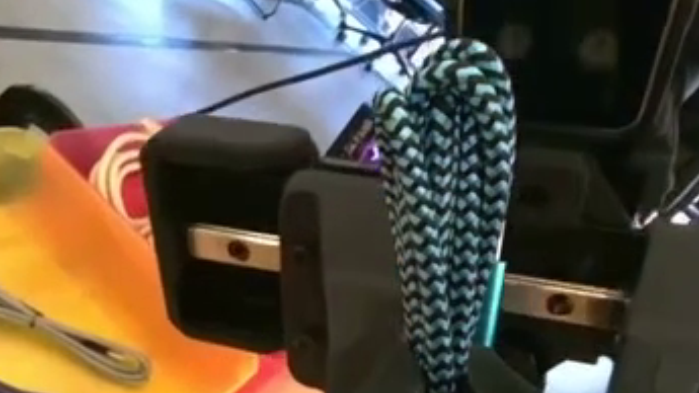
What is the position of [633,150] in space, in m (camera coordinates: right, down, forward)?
(0.066, -0.010, 0.151)

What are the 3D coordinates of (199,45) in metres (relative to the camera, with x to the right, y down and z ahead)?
(-0.737, -0.737, 3.383)

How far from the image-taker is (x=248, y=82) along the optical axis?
341.6 cm

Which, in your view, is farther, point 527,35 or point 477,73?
point 527,35

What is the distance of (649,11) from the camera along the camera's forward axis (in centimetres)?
13.3

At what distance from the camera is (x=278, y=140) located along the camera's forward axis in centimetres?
16.5

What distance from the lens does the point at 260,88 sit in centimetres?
343.4

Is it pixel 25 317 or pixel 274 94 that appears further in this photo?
pixel 274 94

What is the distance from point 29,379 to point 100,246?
4.40 inches

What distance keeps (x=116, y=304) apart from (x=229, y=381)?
0.109 metres

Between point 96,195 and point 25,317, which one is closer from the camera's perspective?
point 25,317

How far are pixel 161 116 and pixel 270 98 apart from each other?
0.860 m

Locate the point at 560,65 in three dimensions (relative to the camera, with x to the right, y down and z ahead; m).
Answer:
(0.046, -0.028, 0.144)

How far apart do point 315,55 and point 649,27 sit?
434.5cm

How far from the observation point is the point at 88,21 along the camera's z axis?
2867 mm

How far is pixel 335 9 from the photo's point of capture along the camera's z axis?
4.824m

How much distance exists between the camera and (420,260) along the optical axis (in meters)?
0.092

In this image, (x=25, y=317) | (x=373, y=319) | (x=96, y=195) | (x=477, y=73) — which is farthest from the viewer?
(x=96, y=195)

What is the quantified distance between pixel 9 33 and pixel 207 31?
1.242 meters

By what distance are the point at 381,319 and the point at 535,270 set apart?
0.036 meters

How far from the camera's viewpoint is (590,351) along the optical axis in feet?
0.467

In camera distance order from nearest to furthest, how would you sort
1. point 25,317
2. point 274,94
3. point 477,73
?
point 477,73 < point 25,317 < point 274,94

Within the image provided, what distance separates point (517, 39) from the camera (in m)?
0.144
